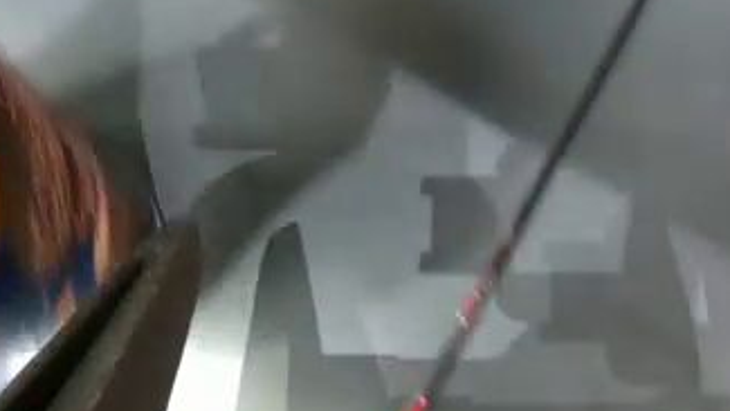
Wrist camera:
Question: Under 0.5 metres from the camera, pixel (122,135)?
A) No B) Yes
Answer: B

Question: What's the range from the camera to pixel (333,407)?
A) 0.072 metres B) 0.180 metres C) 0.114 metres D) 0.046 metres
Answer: B

